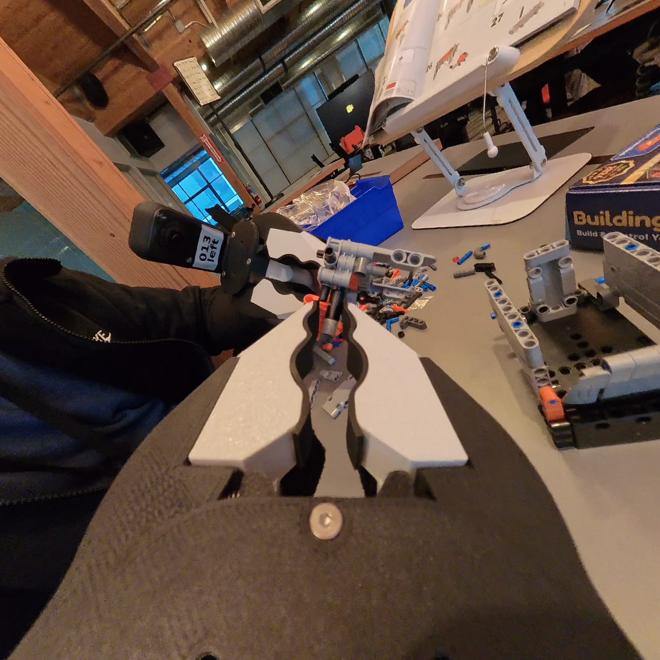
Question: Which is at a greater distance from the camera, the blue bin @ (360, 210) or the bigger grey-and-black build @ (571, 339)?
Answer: The blue bin lies farther out.

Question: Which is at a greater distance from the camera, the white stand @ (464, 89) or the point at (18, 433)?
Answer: The white stand @ (464, 89) lies farther out.

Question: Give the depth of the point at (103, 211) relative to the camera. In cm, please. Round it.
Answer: Maybe 72 cm.

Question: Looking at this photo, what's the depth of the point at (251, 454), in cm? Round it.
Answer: It's 6 cm away.

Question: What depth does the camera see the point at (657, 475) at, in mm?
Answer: It's 135 mm away.

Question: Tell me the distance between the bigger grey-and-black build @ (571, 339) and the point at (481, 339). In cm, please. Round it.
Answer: ~7 cm

